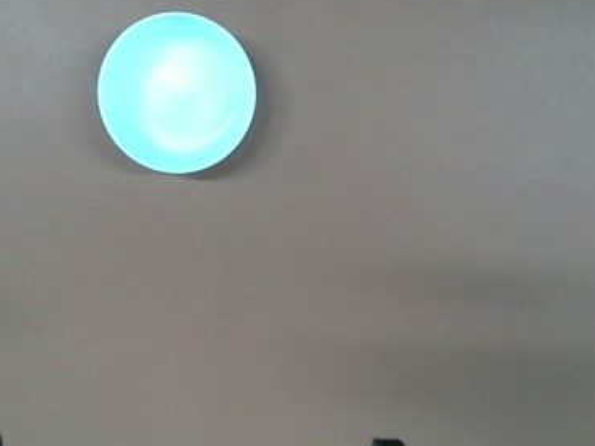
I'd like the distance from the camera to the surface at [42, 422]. 54.8 cm.
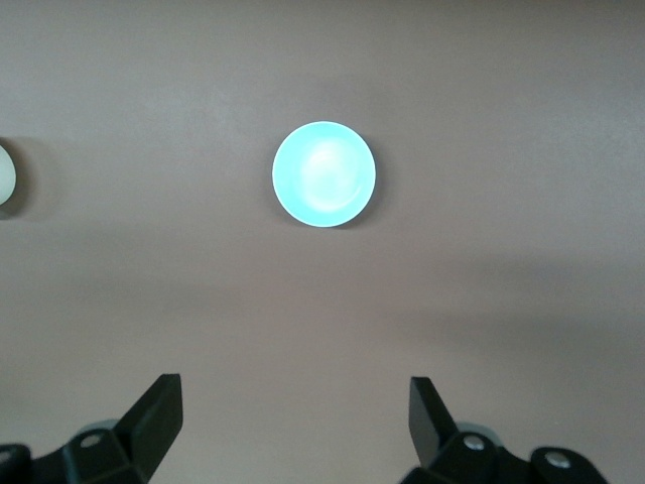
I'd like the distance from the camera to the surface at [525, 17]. 43.4 cm.
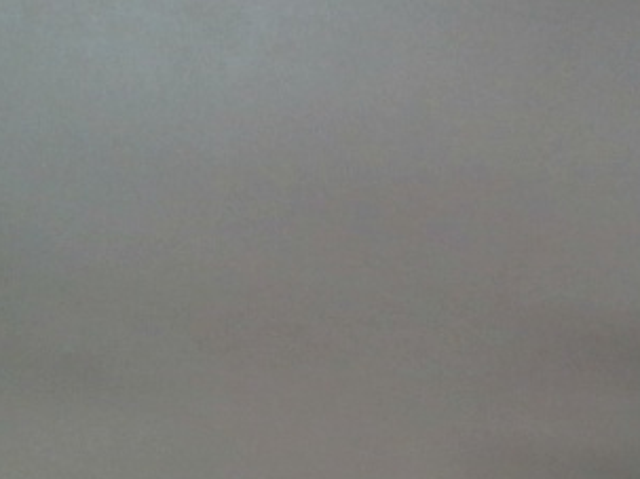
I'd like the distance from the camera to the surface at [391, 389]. 52.4 cm.
